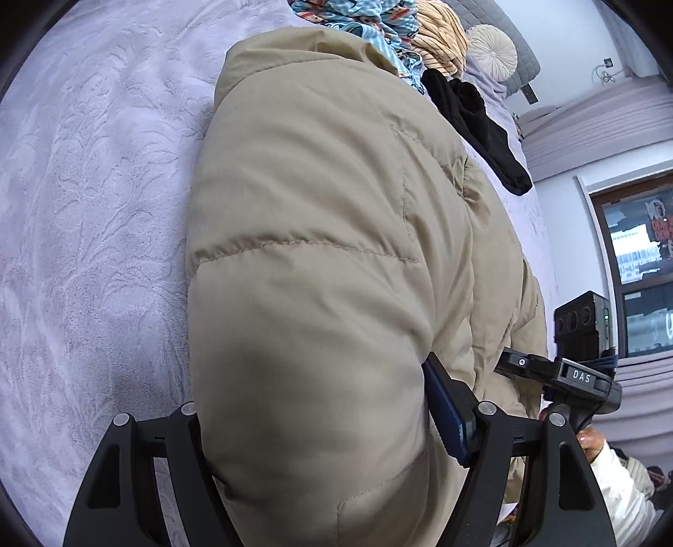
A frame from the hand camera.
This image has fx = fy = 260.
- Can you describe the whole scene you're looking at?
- I'm looking down at a bed with a pale lavender, embossed cover, and a big padded beige garment fills the middle of my view between my gripper's dark jaws. Beyond it are a black piece of fabric, a patterned blue cloth, a striped tan cloth and a round cream cushion. On the right there's a window with a wooden frame, some pale curtains, and another black gripper device with a person's hand near it.
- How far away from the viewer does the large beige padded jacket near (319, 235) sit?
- Around 8.1 centimetres.
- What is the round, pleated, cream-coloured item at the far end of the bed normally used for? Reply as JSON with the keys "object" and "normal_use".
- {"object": "round cushion", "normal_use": "resting or leaning against for comfort, and decorating a bed or seat"}
